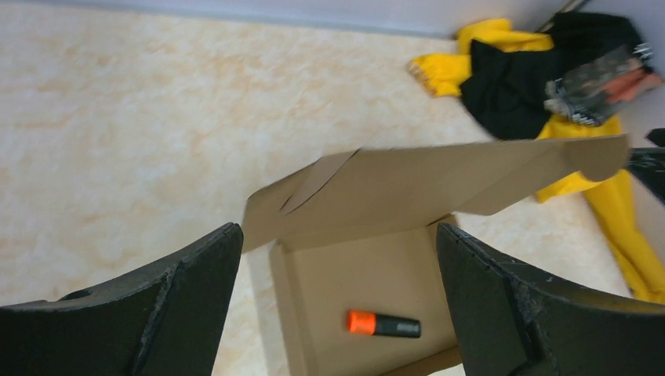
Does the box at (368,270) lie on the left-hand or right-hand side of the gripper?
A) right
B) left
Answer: A)
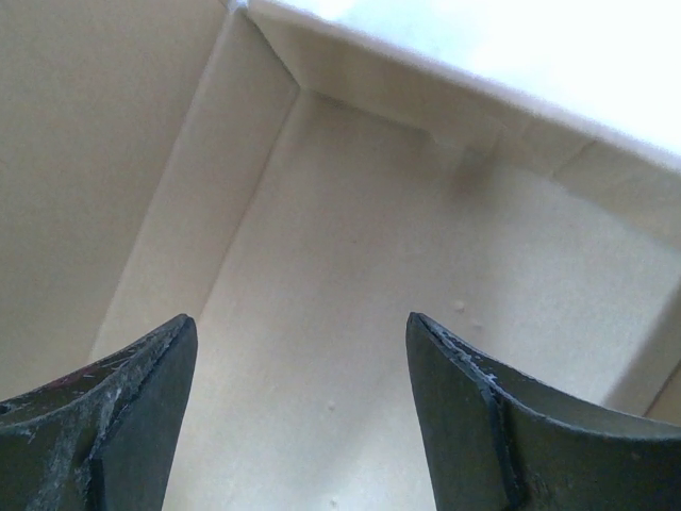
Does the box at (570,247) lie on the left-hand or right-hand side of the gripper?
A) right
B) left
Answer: A)
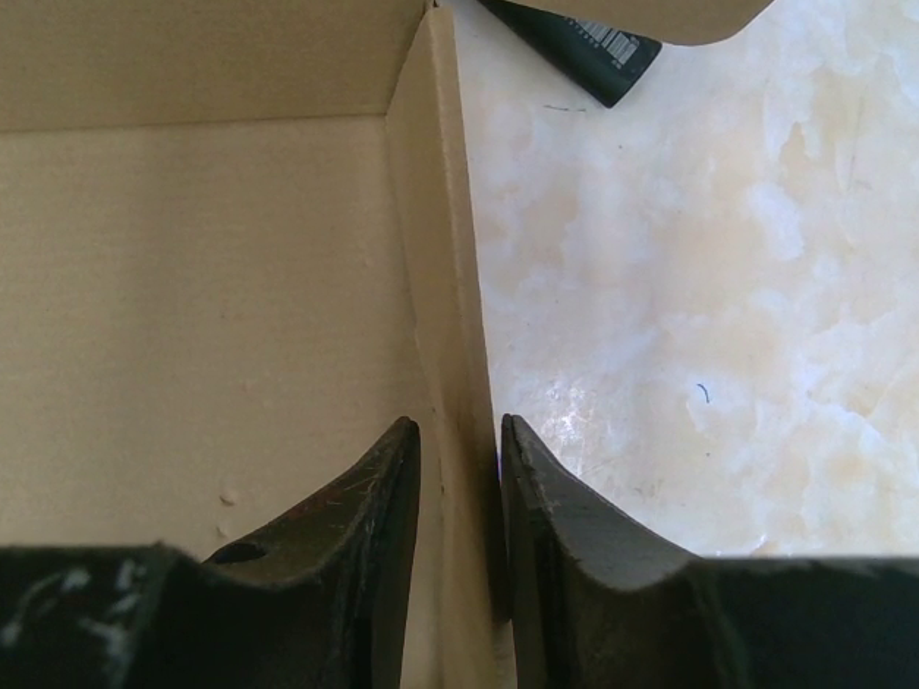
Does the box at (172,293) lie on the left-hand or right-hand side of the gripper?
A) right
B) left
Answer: B)
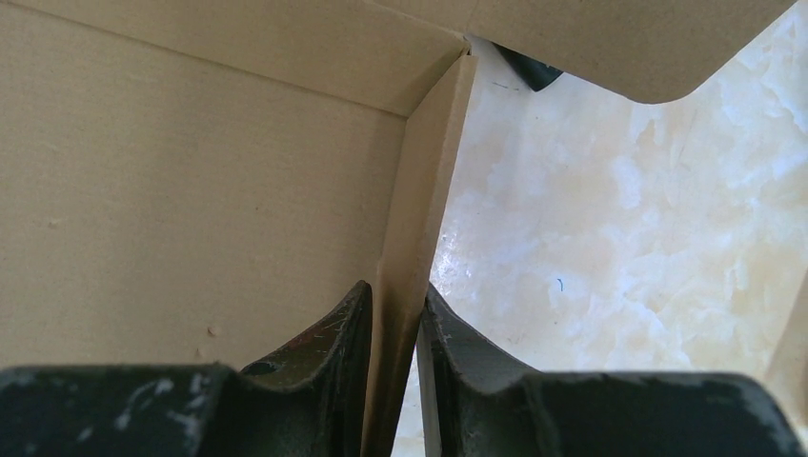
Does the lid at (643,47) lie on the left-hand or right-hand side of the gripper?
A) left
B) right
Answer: B)
